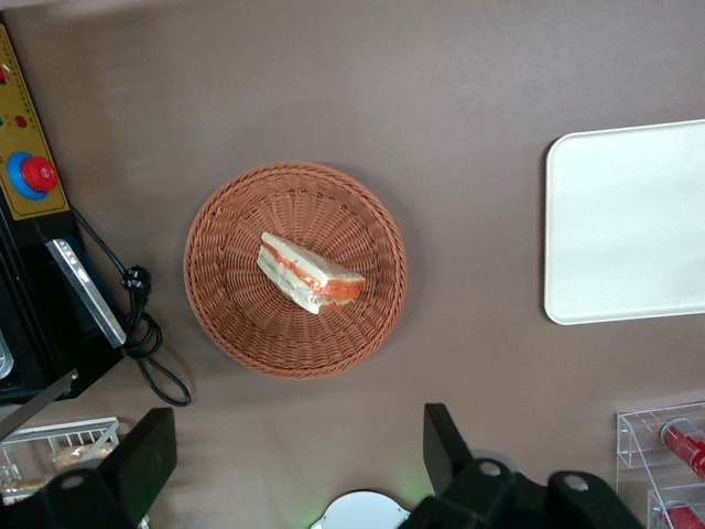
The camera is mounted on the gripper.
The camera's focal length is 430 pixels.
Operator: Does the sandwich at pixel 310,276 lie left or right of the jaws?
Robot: left
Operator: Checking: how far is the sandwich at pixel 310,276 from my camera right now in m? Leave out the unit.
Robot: 0.497
